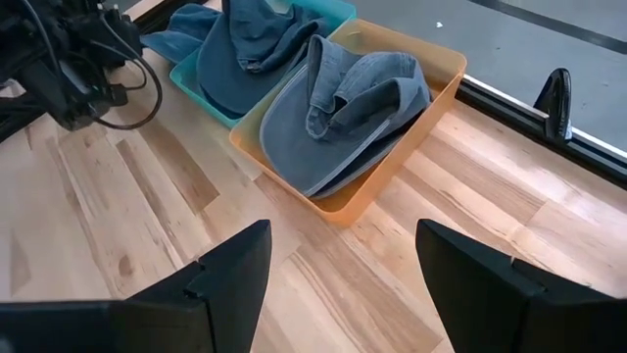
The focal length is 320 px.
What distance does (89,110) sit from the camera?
36.9 centimetres

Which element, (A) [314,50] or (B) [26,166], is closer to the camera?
(A) [314,50]

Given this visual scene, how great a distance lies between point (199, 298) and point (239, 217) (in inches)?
14.38

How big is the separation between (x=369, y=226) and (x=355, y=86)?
0.17m

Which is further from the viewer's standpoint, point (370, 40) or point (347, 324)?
point (370, 40)

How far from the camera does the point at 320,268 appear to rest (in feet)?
1.17

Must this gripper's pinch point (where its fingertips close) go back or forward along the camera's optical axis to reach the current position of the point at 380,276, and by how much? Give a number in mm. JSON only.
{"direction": "forward", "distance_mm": 229}

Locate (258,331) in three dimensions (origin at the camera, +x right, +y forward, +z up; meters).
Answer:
(-0.065, 0.339, -0.165)

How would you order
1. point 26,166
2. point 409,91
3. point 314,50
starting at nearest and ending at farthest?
point 409,91 < point 314,50 < point 26,166

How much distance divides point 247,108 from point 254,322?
0.41 metres

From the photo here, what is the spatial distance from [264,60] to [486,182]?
35.1cm

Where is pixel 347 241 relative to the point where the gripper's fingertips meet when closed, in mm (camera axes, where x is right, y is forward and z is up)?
(22, 255, -55)

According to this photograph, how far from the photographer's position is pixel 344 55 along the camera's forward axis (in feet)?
1.34

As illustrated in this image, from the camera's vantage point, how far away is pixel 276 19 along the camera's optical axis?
1.636ft

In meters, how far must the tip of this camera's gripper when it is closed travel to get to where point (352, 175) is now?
0.24

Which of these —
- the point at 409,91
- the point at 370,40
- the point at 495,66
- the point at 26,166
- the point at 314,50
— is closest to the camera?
the point at 409,91

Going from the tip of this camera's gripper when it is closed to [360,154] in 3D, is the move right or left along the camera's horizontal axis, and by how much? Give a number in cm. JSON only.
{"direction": "right", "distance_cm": 3.4}

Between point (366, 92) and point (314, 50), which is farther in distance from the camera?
point (314, 50)

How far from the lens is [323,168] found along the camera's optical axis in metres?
0.37

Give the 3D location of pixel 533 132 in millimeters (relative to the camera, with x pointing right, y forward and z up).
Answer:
(252, 370, 52)

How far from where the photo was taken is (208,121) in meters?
0.51

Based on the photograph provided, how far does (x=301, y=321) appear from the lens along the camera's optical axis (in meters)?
0.33

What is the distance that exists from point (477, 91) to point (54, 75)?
0.50 metres

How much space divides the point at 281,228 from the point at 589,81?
1.66 meters

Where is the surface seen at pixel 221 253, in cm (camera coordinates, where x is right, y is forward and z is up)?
(-2.4, 7.7, -1.9)

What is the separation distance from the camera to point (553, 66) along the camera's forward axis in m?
1.47

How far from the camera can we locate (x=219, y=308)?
63 mm
